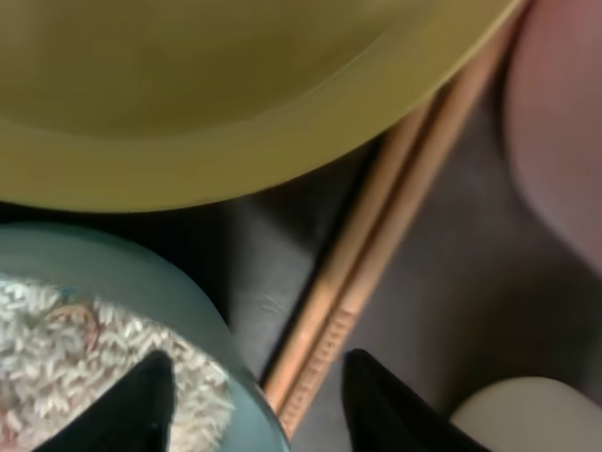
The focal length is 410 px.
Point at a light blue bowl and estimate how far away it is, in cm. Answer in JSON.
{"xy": [100, 251], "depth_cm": 9.1}
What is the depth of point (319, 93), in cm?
9.1
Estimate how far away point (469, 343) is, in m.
0.14
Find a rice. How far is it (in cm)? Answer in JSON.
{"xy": [0, 339], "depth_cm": 10.7}
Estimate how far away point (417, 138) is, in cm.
10.6
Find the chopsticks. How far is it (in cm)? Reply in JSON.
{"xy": [376, 239], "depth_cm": 11.3}
